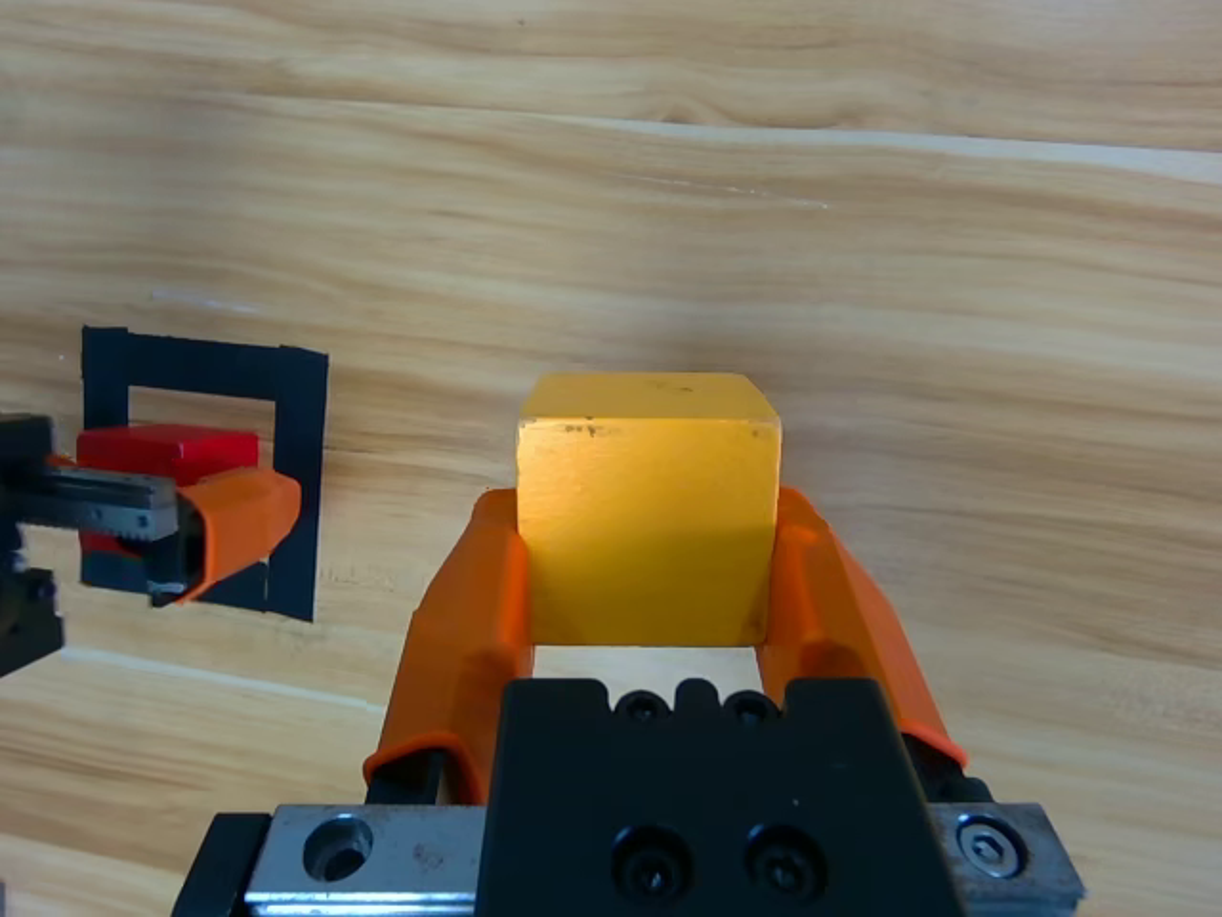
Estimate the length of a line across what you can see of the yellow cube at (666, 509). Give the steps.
Physical size ≈ 4.3 cm
Edges: (518, 509), (776, 509)
Size in pixels = 776 - 518 = 258 px
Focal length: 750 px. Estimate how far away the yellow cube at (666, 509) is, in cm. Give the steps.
Depth = focal length × physical size / size in pixels = 750 × 4.3 / 258 = 12.5 cm
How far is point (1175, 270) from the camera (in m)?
0.225
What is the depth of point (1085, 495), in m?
0.238
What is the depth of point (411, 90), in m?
0.253
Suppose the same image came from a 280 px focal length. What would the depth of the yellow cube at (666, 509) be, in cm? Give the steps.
Depth = focal length × physical size / size in pixels = 280 × 4.3 / 258 = 4.7 cm
